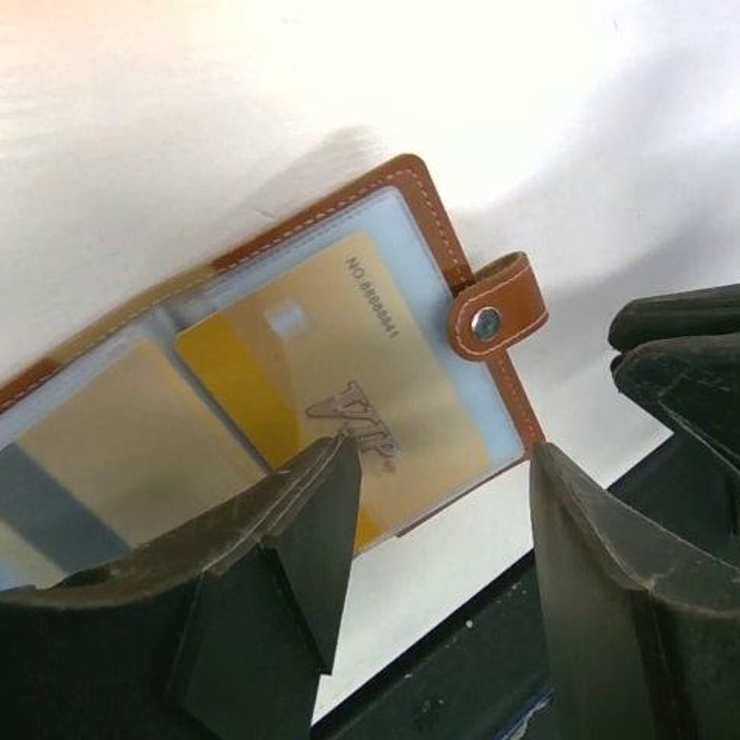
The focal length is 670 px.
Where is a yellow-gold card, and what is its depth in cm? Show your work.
Position in the image: (315, 363)
Endpoints: (257, 450), (432, 346)
Span in pixels = √((432 − 257)² + (450 − 346)²) = 204 px
Actual span ≈ 5.5 cm
Distance from the camera = focal length × actual span ÷ span in pixels = 670 × 5.5 ÷ 204 = 18.1 cm
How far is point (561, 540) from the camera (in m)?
0.10
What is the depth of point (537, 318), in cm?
19.6
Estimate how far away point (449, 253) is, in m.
0.18
